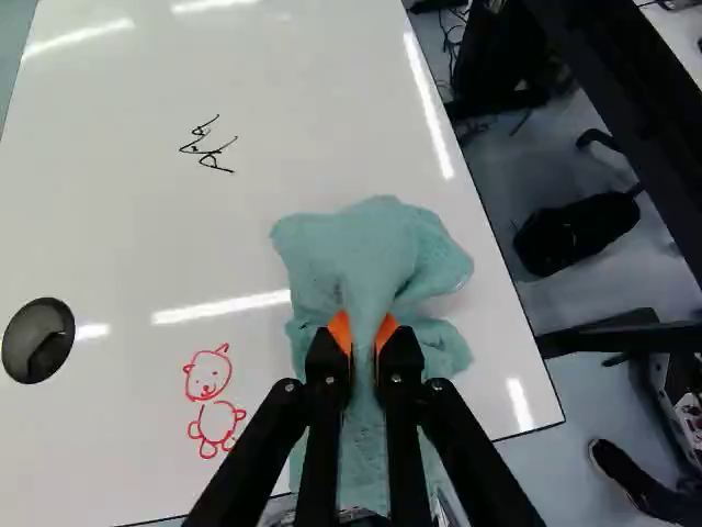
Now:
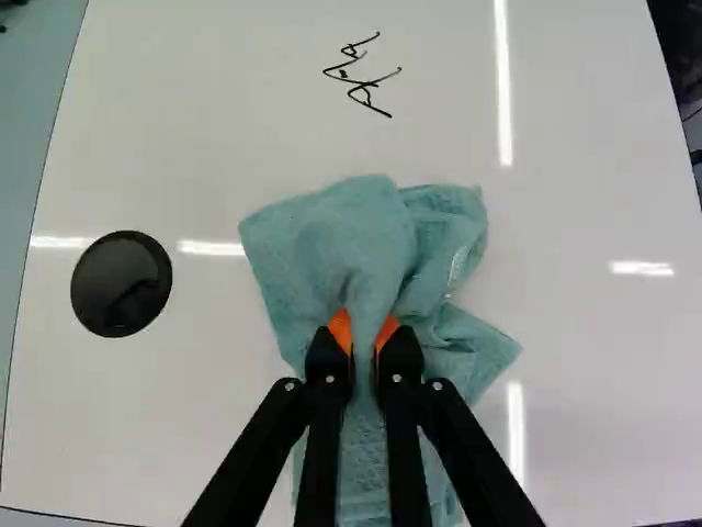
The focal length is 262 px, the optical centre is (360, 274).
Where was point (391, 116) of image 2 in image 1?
[233, 172]
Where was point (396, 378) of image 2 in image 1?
moved
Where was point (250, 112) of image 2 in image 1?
[127, 190]
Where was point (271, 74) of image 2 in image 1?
[141, 159]
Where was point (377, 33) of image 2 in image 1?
[217, 115]
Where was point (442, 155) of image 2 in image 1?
[273, 191]
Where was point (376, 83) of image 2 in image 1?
[220, 151]
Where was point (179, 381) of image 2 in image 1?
[85, 407]
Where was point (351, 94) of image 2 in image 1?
[202, 162]
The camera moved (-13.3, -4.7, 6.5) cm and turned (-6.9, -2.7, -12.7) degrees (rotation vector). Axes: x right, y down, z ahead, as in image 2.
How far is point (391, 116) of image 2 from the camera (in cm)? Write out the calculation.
Match in image 1: (233, 172)
Lens distortion: small
Corrected for the turn = (233, 172) rotated by (6.9, 2.7, 12.7) degrees = (270, 111)
Parallax in x = 270 − 391 = -121 px
Pixels from centre = 270 − 360 = -90 px
Depth = (focal length × move right − pixels from centre × move ahead) / parallax = (262 × (-13.3) − (-90) × 6.5) / (-121) = (-3484.6 − (-585)) / (-121) = -2899.6 / (-121) = 24.0 cm
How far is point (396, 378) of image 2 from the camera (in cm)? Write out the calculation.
Match in image 1: it moved, so can't triangulate
Depth by eye ≈ 12.3 cm
